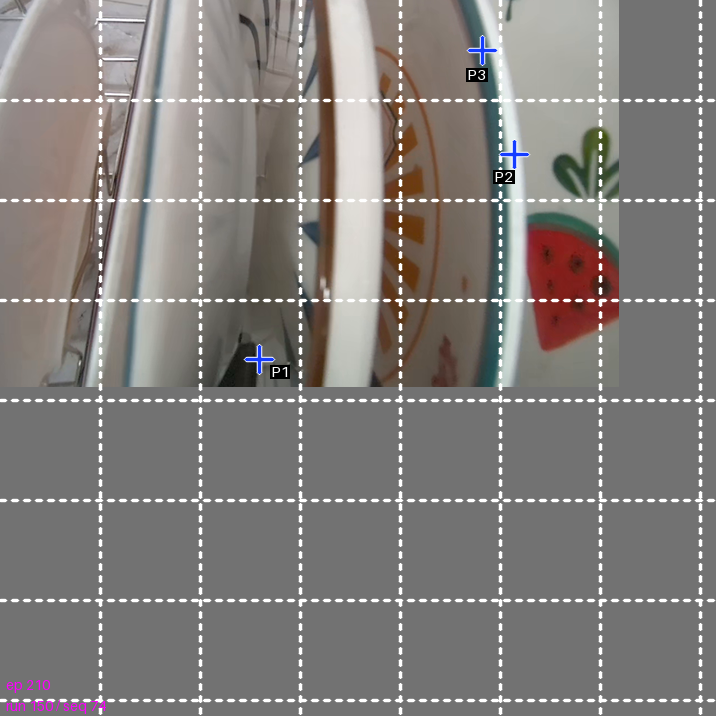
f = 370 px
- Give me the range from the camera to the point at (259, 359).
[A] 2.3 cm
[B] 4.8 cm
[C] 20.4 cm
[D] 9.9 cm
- D
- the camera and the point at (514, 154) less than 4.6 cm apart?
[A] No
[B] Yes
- A
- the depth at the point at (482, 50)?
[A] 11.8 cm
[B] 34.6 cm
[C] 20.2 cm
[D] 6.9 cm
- D
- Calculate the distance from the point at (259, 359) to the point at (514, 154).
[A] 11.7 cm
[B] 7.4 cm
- B
